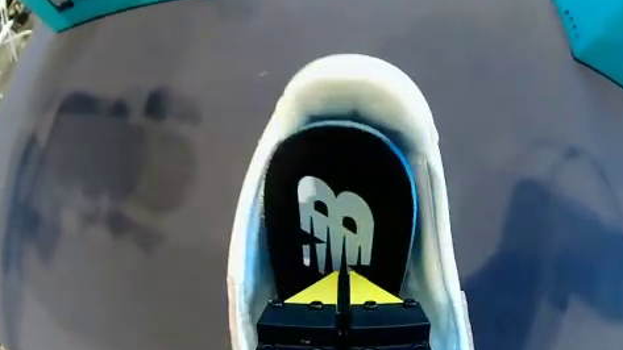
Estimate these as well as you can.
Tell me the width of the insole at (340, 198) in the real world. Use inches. around 2.3 in
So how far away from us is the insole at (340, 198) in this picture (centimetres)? around 9.9 cm
